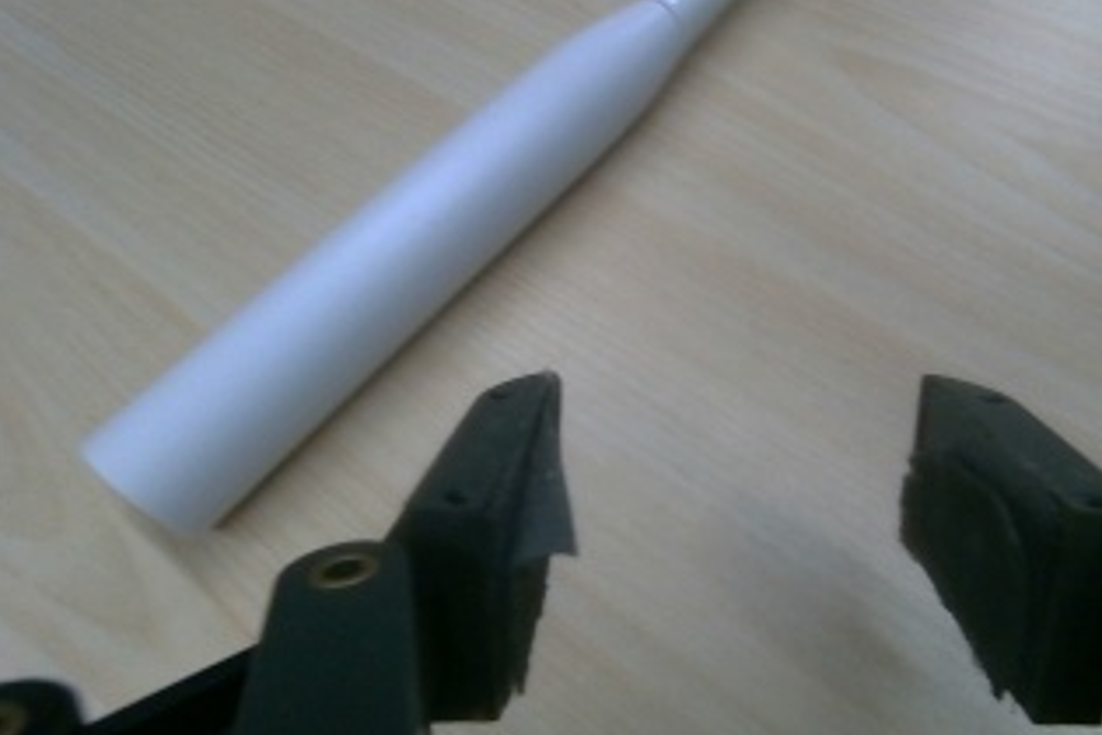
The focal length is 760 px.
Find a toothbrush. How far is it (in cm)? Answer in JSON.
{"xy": [435, 222], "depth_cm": 15.3}
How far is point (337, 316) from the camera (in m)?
0.146
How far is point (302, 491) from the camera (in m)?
0.150
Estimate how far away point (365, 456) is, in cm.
15.2
